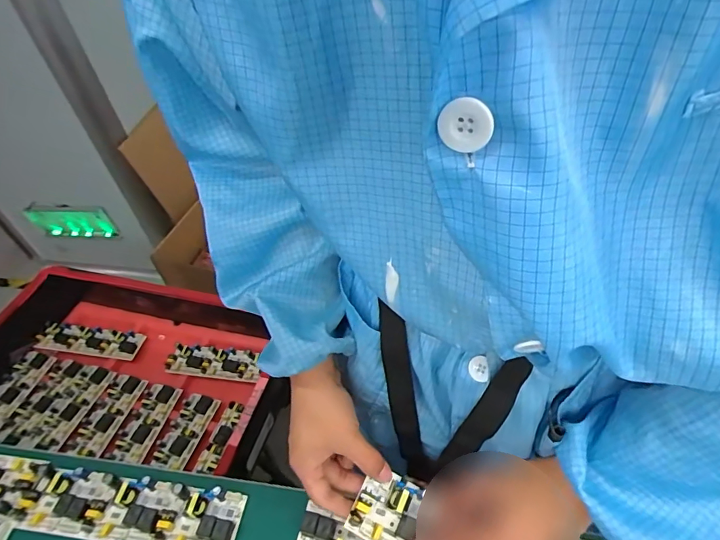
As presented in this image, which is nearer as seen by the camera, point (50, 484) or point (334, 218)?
point (334, 218)

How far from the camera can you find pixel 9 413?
0.91m

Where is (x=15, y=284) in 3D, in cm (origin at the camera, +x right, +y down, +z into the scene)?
(-174.8, 7.7, 226.5)

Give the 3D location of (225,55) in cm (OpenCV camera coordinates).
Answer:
(-6.4, -10.2, 21.4)

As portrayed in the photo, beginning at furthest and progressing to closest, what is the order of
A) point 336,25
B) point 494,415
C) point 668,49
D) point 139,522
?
point 139,522
point 494,415
point 336,25
point 668,49

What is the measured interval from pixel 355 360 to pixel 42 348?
97.0cm

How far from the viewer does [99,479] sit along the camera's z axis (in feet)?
1.65

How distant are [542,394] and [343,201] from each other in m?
0.21

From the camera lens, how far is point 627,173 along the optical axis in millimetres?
193

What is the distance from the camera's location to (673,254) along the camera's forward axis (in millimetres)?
209

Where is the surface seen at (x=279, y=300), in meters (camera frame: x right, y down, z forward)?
(-0.068, 0.026, 0.377)

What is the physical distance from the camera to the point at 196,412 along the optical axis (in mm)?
843

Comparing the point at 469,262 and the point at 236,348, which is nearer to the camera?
the point at 469,262

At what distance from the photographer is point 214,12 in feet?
0.67

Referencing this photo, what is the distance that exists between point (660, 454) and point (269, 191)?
353mm

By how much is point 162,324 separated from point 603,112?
1.03 meters

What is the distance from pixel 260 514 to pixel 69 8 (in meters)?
1.45

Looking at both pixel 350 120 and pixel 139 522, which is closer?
pixel 350 120

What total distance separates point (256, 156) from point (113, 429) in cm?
73.1

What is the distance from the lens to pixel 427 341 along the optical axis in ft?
1.14

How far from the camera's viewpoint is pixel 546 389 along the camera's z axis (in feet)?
1.08

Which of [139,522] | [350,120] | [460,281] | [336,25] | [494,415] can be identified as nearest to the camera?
[336,25]

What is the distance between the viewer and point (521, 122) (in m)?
0.15
